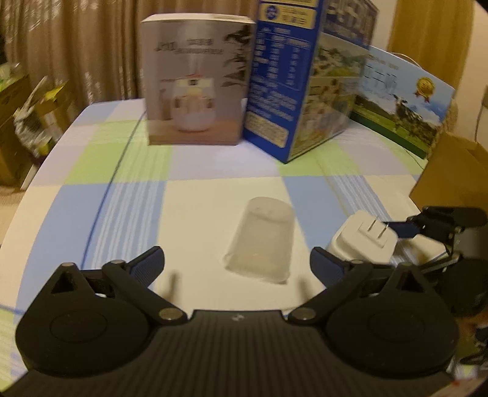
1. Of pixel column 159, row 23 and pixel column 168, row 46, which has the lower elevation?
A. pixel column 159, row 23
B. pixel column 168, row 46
B. pixel column 168, row 46
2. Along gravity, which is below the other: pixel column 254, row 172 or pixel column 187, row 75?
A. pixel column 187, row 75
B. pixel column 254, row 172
B. pixel column 254, row 172
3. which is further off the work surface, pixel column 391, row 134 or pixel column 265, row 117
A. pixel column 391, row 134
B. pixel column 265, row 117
B. pixel column 265, row 117
